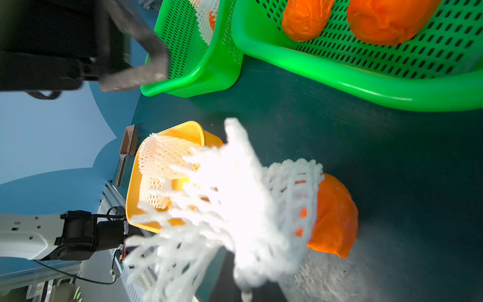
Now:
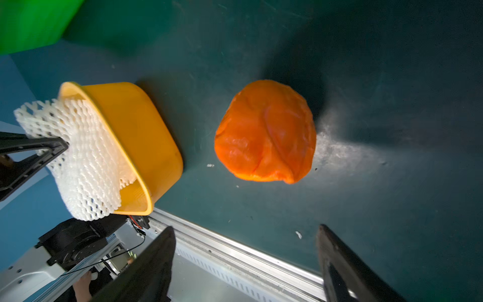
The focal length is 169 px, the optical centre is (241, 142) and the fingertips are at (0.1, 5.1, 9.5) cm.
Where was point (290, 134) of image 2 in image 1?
[347, 209]
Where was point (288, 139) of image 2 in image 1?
[345, 212]
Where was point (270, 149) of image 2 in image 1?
[333, 212]
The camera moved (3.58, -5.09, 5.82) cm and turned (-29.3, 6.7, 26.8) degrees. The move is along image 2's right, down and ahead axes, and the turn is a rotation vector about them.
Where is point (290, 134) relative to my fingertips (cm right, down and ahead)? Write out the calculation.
Same point in image 1: (347, 209)
Lens distortion: small, but non-square pixels can throw off triangulation
Depth ≈ 9.2 cm
Right of the camera = (x - centre x) · depth / focal length = (290 - 241) · 9.2 / 169 = 2.7 cm
Down from the camera = (y - centre y) · depth / focal length = (134 - 142) · 9.2 / 169 = -0.4 cm
Offset = (right, down, depth) - fingertips = (2.7, -0.4, 9.2) - (0.1, 5.1, 9.5) = (2.6, -5.5, -0.3) cm
Between the fingers? no
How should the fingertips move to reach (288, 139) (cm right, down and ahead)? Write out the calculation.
Same point in image 1: (345, 212)
Lens distortion: small, but non-square pixels can throw off triangulation
Depth ≈ 9.2 cm
Right of the camera = (x - centre x) · depth / focal length = (288 - 241) · 9.2 / 169 = 2.6 cm
Down from the camera = (y - centre y) · depth / focal length = (139 - 142) · 9.2 / 169 = -0.2 cm
Offset = (right, down, depth) - fingertips = (2.6, -0.2, 9.2) - (0.1, 5.1, 9.5) = (2.5, -5.3, -0.3) cm
Between the fingers? no
